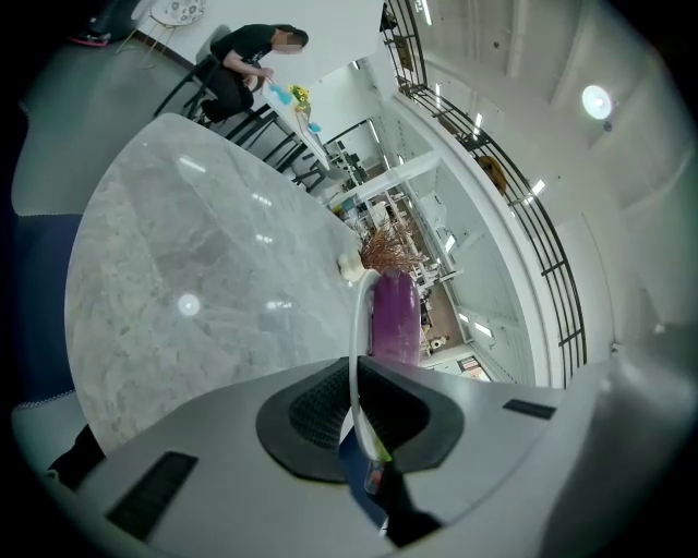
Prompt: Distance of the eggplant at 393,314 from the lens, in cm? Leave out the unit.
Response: 15.5

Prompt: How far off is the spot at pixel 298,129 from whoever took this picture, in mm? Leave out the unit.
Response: 807

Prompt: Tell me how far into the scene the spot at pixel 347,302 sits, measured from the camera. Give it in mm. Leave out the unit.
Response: 507

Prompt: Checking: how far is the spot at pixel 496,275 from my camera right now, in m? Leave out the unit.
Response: 2.713

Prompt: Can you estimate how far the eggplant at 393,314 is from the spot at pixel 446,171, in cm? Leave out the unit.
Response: 357.8

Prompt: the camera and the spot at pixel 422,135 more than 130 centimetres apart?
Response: yes

